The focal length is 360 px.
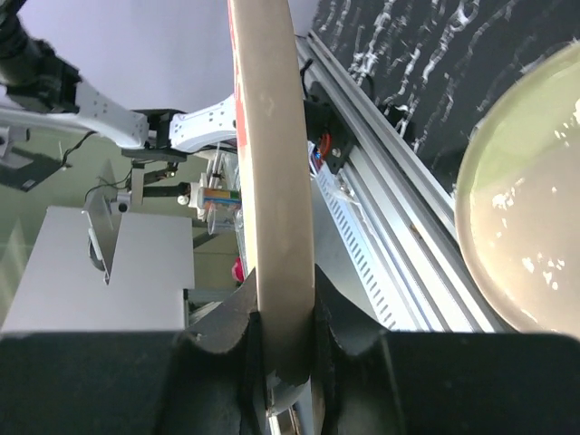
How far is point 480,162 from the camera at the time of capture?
1.003 feet

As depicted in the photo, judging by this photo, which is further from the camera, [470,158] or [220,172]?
[220,172]

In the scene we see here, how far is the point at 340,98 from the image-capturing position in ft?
1.836

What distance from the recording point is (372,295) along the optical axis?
44.4cm

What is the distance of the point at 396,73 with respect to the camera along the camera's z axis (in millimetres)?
437

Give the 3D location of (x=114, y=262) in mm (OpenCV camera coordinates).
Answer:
(-1219, 279, 2404)

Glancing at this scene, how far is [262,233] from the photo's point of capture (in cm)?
8.4

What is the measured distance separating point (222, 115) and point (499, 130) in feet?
1.345

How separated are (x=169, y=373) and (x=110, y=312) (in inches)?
96.15

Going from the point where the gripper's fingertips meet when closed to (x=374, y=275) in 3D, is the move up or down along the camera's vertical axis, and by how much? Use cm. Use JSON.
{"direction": "down", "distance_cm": 4.8}

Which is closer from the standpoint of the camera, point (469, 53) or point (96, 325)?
point (469, 53)

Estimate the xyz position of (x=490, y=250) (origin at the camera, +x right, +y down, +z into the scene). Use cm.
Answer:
(16.4, 2.4, 29.2)

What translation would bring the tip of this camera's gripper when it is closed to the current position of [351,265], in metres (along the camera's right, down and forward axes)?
(0.082, 0.043, 0.345)

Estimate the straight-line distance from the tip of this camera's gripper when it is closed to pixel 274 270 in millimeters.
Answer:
64

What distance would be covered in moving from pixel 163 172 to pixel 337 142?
3.548 feet

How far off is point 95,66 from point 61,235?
207.0 centimetres

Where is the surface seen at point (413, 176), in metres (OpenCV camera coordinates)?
(0.134, -0.051, 0.397)

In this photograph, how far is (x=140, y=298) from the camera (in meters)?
2.274

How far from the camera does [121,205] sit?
0.967m

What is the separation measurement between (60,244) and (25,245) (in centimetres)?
66.3

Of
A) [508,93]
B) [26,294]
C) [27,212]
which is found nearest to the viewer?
[508,93]

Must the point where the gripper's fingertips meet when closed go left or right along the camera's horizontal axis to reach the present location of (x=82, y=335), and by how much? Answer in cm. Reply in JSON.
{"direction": "left", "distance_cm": 1.8}

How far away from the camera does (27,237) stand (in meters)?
2.730

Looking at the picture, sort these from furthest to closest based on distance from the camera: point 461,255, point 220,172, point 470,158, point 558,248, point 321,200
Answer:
point 220,172, point 321,200, point 461,255, point 470,158, point 558,248

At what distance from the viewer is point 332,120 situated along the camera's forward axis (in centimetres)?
56.0

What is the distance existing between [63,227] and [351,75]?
8.449ft

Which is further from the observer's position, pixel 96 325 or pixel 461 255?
pixel 96 325
